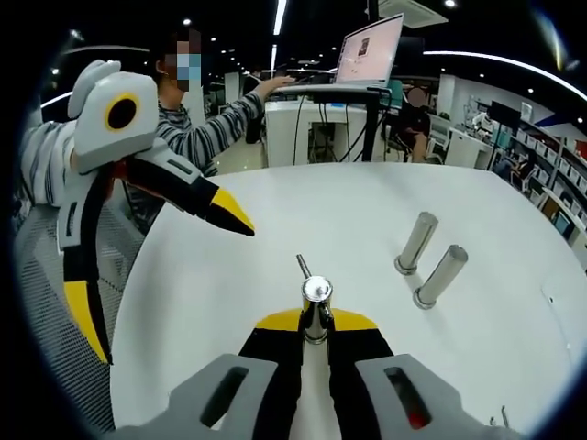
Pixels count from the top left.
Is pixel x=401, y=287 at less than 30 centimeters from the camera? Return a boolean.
True

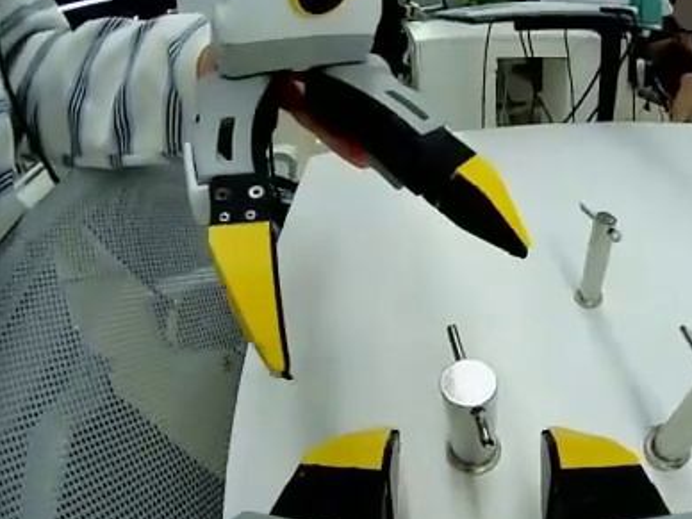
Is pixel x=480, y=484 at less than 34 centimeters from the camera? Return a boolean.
True

